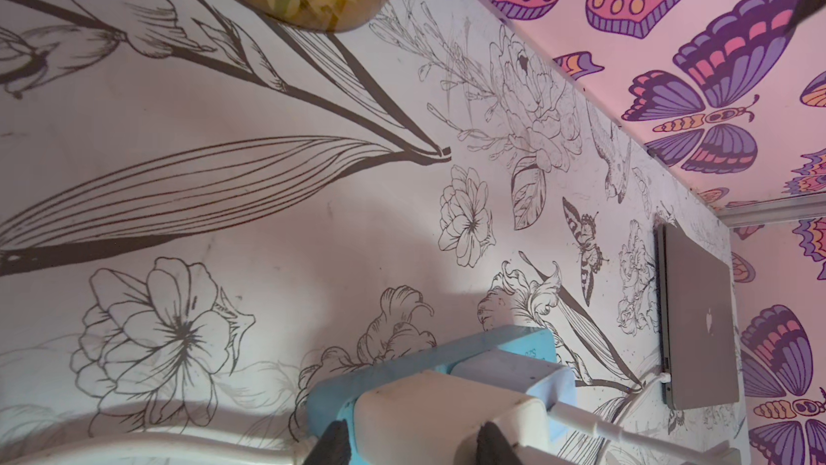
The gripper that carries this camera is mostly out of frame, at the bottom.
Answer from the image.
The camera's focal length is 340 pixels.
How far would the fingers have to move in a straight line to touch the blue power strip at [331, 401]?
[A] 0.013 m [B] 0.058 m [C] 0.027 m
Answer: [B] 0.058 m
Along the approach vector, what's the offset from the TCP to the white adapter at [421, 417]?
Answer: 0.012 m
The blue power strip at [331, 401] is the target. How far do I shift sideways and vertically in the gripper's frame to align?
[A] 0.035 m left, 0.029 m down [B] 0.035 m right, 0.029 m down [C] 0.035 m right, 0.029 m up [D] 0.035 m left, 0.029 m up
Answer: [A] 0.035 m left, 0.029 m down
